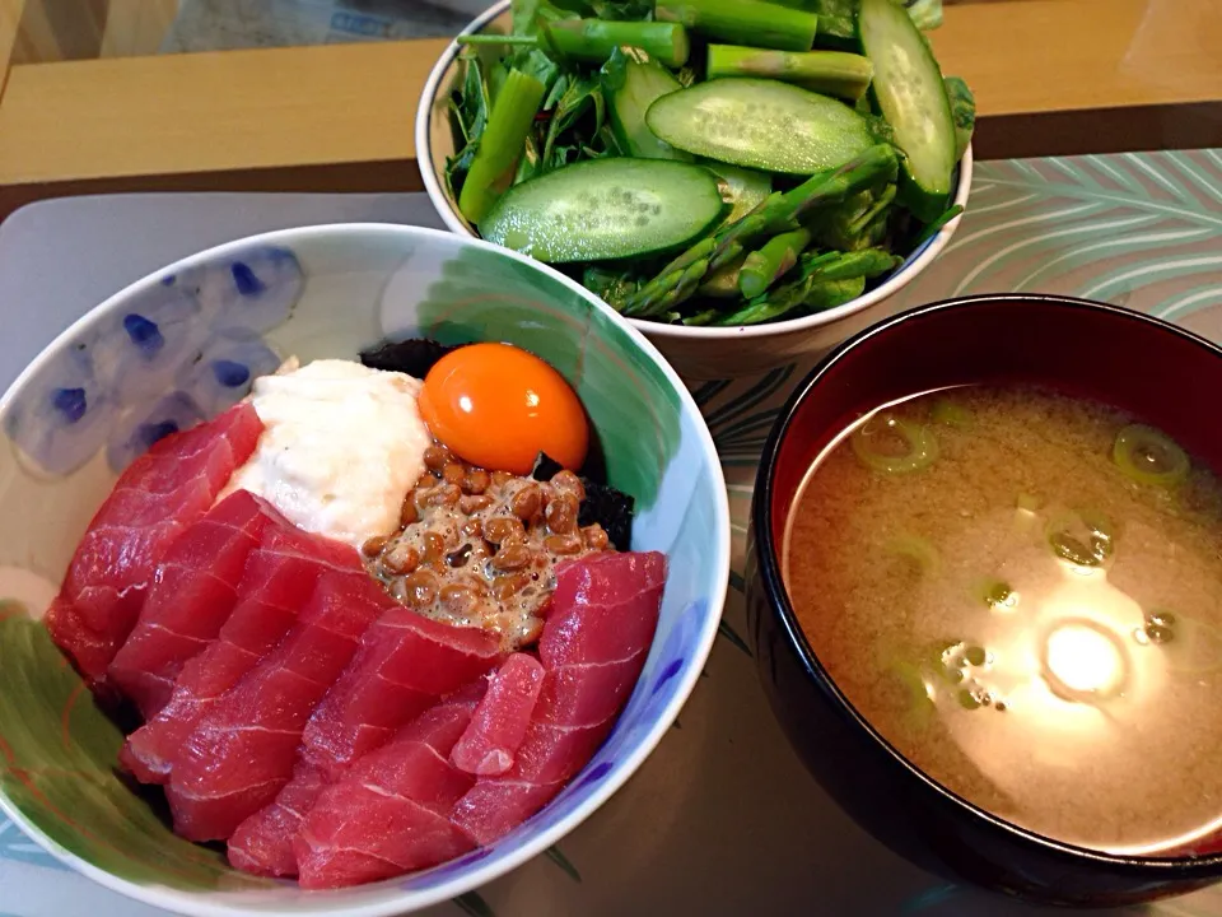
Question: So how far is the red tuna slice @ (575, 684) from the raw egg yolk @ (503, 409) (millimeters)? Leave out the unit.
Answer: 72

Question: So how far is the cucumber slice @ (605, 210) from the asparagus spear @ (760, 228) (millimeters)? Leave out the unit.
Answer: 41

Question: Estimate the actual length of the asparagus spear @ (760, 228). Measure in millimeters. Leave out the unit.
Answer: 79

